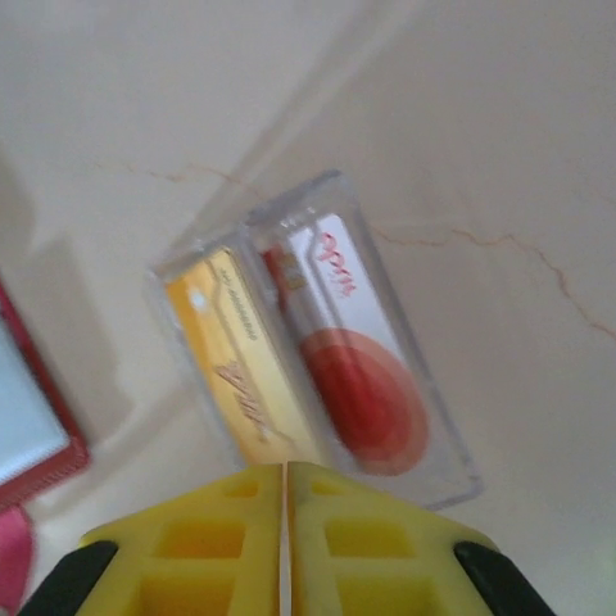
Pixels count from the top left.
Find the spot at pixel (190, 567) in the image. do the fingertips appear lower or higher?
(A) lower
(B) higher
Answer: (B)
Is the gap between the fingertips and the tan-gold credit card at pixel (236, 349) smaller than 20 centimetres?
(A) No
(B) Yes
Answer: (B)
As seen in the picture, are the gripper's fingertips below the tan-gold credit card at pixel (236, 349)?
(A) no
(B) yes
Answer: (B)
